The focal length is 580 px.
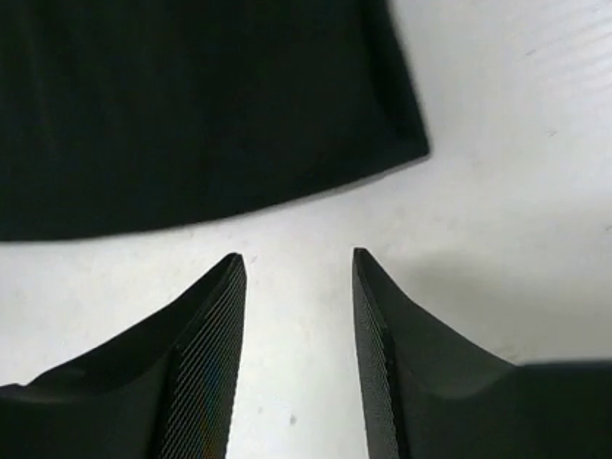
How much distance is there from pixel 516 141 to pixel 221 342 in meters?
0.10

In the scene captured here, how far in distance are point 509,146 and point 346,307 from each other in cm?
8.0

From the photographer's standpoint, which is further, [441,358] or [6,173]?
[6,173]

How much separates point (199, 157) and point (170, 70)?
4.0 cm

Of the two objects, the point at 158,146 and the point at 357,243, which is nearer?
the point at 357,243

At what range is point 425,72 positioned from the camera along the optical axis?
17.2 cm

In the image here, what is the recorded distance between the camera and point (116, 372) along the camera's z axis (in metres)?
0.08

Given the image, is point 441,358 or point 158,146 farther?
point 158,146

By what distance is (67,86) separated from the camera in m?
0.29

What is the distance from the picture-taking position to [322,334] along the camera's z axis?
0.703 feet

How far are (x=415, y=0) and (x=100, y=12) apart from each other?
0.16 metres

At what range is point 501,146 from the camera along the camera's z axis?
161mm

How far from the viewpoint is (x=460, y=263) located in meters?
0.18

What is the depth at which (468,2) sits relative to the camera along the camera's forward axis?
0.527 feet

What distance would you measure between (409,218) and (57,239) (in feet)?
0.72

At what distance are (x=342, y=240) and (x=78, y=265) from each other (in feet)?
0.58

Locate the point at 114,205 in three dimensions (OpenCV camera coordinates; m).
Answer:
(-0.092, -0.012, 0.279)

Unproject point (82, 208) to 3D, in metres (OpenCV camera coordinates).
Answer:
(-0.115, -0.011, 0.297)

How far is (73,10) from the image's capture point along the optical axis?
27.8 centimetres

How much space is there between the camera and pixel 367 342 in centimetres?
12.2

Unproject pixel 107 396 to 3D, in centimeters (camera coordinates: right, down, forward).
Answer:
(-2.1, 1.8, 6.2)

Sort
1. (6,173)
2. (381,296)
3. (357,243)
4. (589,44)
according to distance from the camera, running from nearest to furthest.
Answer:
(381,296), (589,44), (357,243), (6,173)

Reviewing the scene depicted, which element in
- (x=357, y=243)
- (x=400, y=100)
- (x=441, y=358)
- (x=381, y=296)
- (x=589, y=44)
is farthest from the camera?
(x=357, y=243)
